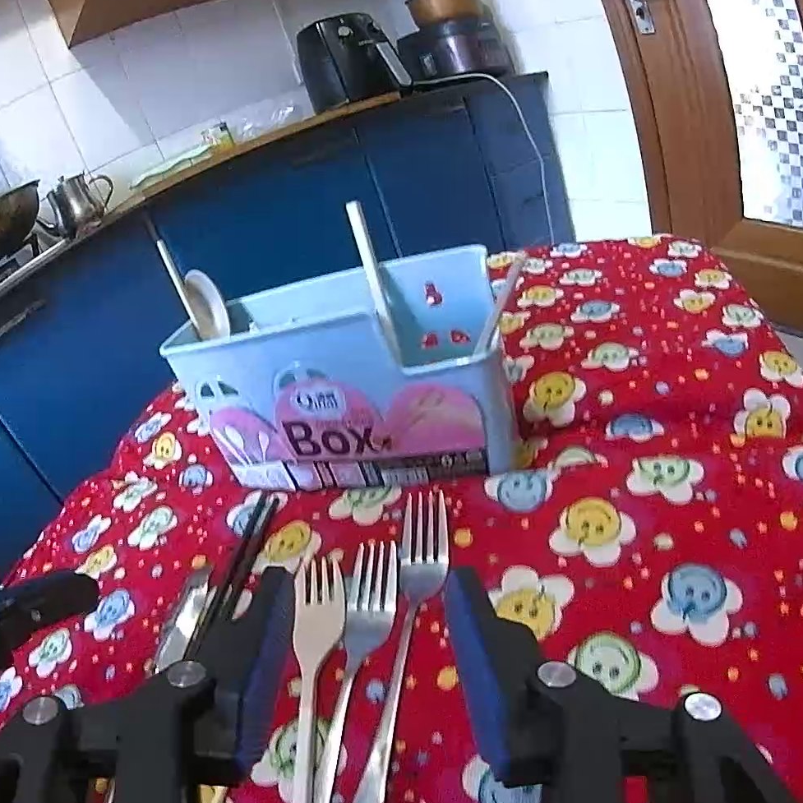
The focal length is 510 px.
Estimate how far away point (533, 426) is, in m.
0.30
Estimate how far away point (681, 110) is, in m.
0.93
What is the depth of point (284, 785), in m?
0.17
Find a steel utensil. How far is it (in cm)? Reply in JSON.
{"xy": [422, 551], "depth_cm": 24.0}
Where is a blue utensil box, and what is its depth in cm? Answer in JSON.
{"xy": [308, 399], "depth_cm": 26.3}
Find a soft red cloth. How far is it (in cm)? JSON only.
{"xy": [737, 565], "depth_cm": 16.8}
